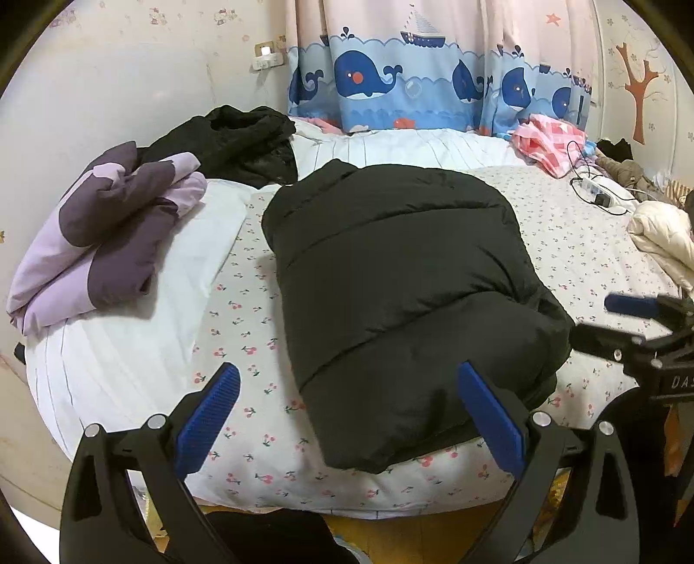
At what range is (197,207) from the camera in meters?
0.43

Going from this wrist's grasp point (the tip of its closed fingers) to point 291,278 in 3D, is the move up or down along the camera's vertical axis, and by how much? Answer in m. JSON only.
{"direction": "up", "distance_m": 0.044}

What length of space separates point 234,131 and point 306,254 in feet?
1.97

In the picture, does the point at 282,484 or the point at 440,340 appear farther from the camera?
the point at 282,484

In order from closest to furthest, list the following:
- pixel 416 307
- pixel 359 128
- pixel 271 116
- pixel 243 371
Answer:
1. pixel 416 307
2. pixel 243 371
3. pixel 271 116
4. pixel 359 128

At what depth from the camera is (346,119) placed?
0.94m

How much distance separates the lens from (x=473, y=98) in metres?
0.91

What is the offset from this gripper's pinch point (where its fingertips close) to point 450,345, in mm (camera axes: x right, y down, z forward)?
(57, -4, 8)

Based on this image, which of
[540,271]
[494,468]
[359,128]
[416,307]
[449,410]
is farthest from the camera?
[359,128]

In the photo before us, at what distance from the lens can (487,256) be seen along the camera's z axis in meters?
0.18

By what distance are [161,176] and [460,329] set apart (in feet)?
1.24

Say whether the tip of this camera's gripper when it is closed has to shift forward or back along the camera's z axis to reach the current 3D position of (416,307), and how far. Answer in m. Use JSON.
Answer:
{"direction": "forward", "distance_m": 0.026}

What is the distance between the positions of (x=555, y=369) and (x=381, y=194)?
22.6 cm

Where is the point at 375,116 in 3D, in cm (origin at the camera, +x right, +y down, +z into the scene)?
(11.5, -72.5, 94.3)

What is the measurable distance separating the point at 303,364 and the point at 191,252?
293 mm

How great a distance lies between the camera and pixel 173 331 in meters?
0.26

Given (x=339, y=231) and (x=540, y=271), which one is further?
(x=540, y=271)

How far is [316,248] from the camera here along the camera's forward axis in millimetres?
221

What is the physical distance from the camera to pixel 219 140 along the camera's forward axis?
56.5cm

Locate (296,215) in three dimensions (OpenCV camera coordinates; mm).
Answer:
(-58, -85, 291)

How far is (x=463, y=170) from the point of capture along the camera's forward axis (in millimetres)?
720

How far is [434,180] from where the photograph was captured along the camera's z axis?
0.26 m

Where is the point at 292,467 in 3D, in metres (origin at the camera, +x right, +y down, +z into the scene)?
(-0.051, 0.163, 0.204)

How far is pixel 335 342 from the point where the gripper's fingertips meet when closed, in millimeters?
31

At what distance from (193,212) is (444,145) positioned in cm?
82.3

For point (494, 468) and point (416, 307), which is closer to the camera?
point (416, 307)

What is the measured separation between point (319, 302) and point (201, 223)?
34.5 cm
